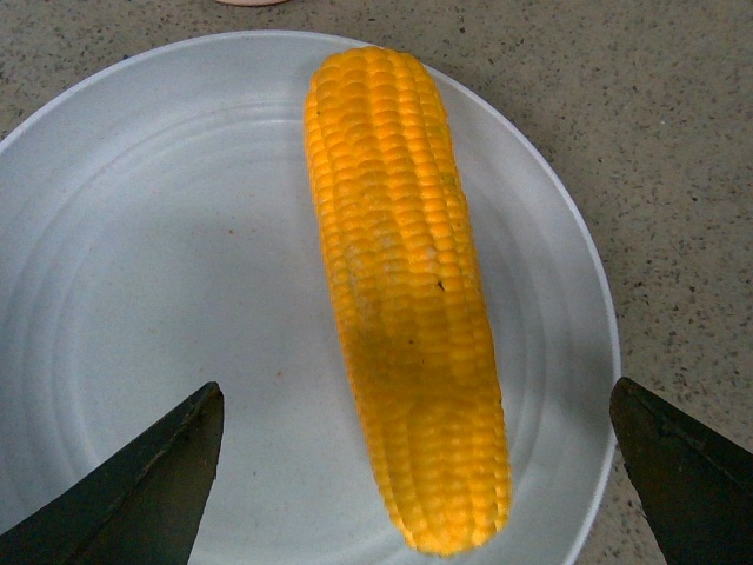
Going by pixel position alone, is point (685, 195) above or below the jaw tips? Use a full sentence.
Point (685, 195) appears above the jaw tips in the image.
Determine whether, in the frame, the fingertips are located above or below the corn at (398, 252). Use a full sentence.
The fingertips appear below the corn at (398, 252) in the frame.
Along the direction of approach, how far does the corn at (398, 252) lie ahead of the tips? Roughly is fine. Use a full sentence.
The forward distance from the fingertips along the tool axis to the corn at (398, 252) is 4 centimetres.
